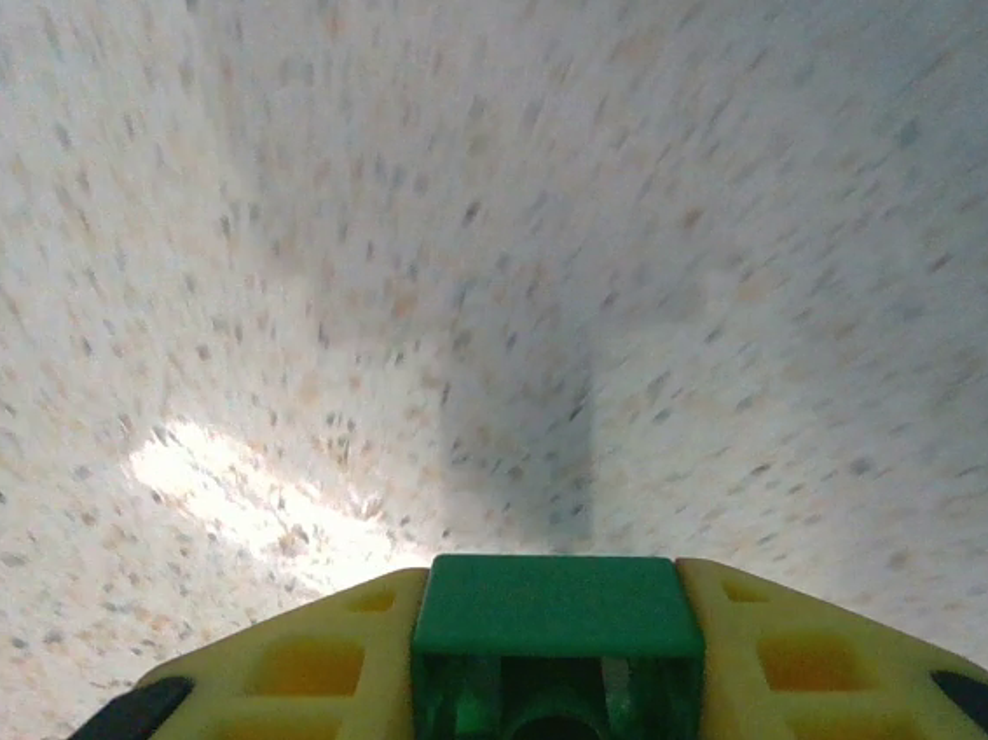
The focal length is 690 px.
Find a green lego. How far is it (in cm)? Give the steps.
Pixel: (548, 657)
Edge pixels: (412, 657), (702, 657)
Apparent size = 702 - 412 = 290 px
Physical size: about 3.1 cm
Distance = focal length * physical size / apparent size = 690 * 3.1 / 290 = 7.4 cm
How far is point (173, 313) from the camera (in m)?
0.145
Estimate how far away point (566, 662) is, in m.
0.078
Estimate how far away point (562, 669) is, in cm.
7.7
